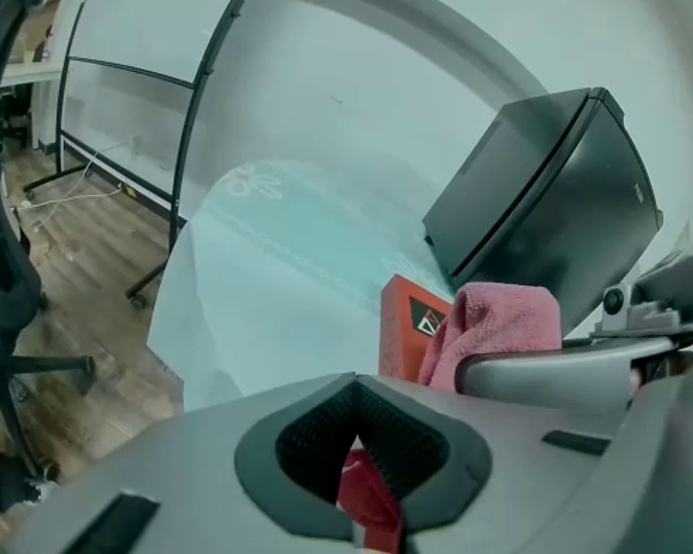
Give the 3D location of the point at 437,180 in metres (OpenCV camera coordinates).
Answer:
(0.381, -0.406, 0.797)

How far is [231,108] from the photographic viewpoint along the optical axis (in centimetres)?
72.0

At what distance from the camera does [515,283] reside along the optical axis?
33.8 centimetres

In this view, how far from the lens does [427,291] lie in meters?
0.265

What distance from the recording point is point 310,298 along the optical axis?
0.210 m

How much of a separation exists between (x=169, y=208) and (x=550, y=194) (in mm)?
1674

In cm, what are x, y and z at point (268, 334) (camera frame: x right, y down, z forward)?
(-6.2, 4.5, 16.1)

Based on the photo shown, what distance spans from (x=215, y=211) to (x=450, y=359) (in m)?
0.280

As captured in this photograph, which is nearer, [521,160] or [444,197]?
[521,160]

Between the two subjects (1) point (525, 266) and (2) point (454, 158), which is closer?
(1) point (525, 266)

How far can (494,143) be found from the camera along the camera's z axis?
0.411 metres

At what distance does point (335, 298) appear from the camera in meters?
0.229

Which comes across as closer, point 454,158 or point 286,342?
point 286,342

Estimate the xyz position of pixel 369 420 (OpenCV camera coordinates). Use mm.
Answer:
(10, 69, 92)

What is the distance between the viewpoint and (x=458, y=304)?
0.092 m

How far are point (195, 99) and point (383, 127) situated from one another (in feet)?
2.236

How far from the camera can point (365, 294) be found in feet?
0.847

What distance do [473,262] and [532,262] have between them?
11.4 centimetres

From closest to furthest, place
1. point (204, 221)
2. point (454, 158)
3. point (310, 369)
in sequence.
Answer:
1. point (310, 369)
2. point (204, 221)
3. point (454, 158)

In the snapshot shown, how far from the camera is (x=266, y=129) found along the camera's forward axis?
767 millimetres

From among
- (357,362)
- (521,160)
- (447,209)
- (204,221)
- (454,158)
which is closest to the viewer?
(357,362)

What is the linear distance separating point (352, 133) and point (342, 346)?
0.850m

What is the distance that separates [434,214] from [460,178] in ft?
0.415
